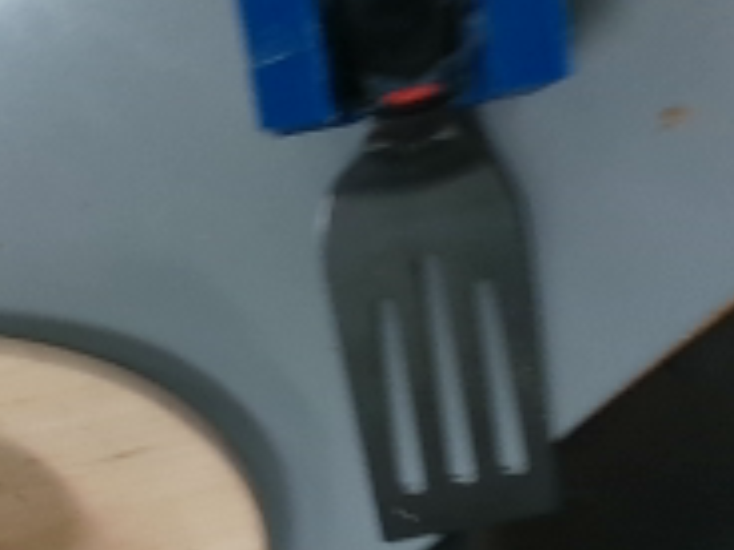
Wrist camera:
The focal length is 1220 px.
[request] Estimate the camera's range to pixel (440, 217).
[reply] I'd estimate 24.7 centimetres.
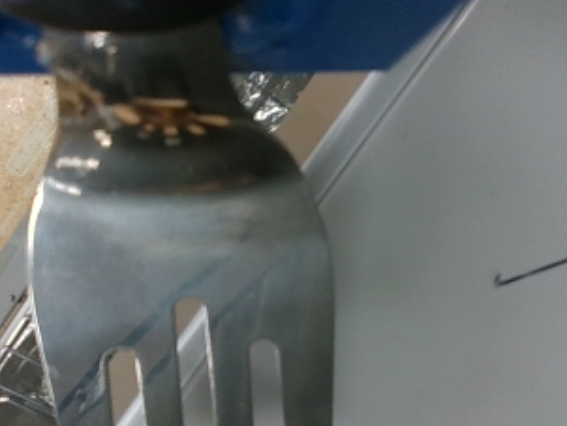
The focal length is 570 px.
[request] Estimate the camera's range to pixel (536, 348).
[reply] I'd estimate 17.9 centimetres.
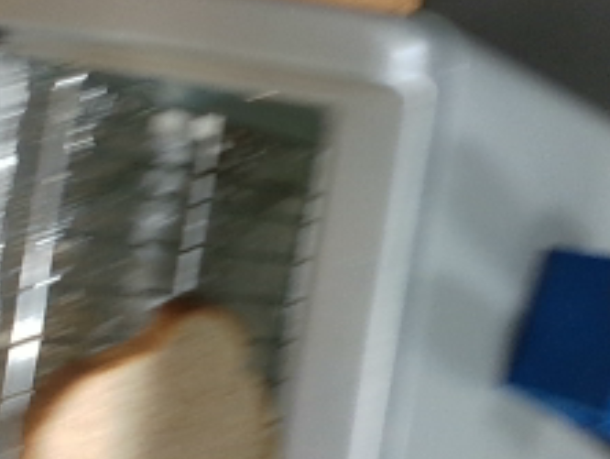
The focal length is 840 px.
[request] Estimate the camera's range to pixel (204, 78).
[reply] I'd estimate 24.0 centimetres.
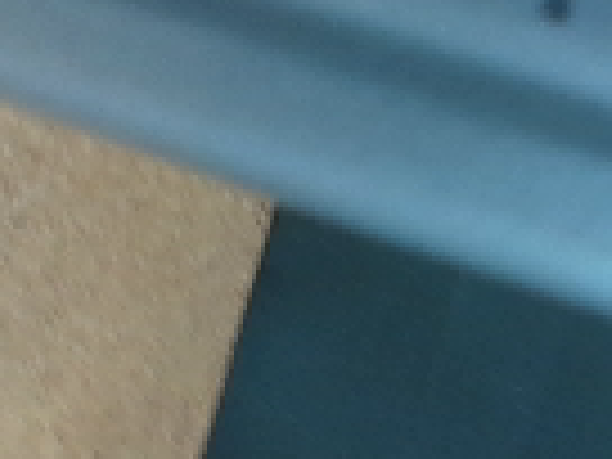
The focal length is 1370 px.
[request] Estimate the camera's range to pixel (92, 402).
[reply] I'd estimate 37.7 centimetres.
